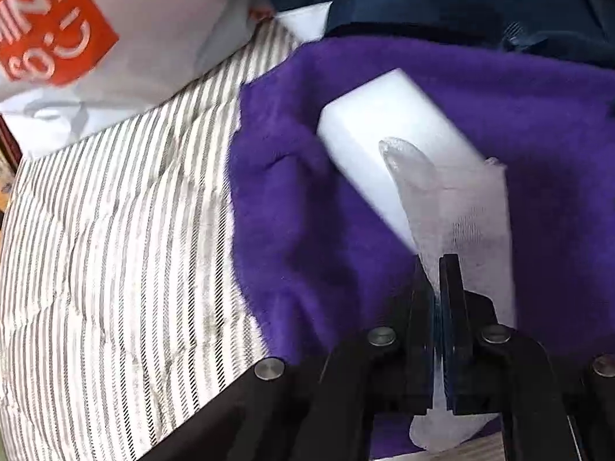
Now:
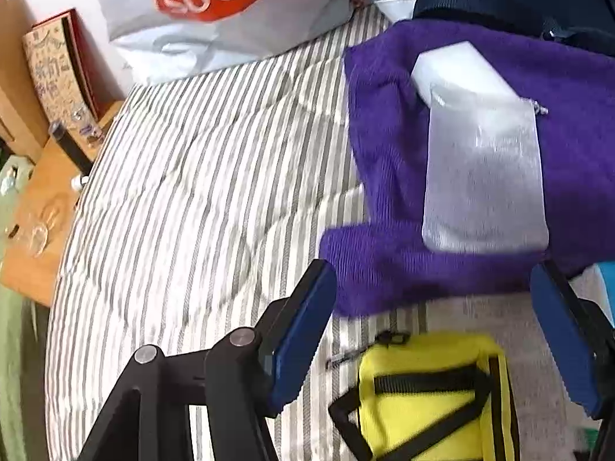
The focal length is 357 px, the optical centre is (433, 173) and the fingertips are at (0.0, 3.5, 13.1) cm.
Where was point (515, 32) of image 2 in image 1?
[464, 43]
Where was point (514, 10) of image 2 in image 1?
[462, 13]
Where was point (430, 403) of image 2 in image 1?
out of view
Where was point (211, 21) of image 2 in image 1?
[64, 84]
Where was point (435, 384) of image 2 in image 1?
out of view
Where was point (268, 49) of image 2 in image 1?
[146, 100]
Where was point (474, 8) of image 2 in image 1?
[406, 18]
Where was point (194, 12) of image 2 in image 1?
[42, 78]
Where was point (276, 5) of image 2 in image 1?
[140, 46]
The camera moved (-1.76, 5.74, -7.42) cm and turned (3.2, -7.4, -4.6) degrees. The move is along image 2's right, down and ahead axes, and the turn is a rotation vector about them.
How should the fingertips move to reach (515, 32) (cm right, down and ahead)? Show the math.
Match in image 1: (464, 43)
Lens distortion: too large to triangulate
Estimated depth ≈ 30.3 cm
Right of the camera ≈ 7.5 cm
Down from the camera ≈ -13.0 cm
Offset = (right, down, depth) − fingertips = (7.5, -13.0, 30.3) − (0.0, 3.5, 13.1) = (7.5, -16.5, 17.2) cm
Between the fingers? no
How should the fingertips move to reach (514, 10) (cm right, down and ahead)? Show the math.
Match in image 1: (462, 13)
Lens distortion: too large to triangulate
Estimated depth ≈ 29.2 cm
Right of the camera ≈ 7.3 cm
Down from the camera ≈ -14.7 cm
Offset = (right, down, depth) − fingertips = (7.3, -14.7, 29.2) − (0.0, 3.5, 13.1) = (7.3, -18.2, 16.1) cm
Between the fingers? no
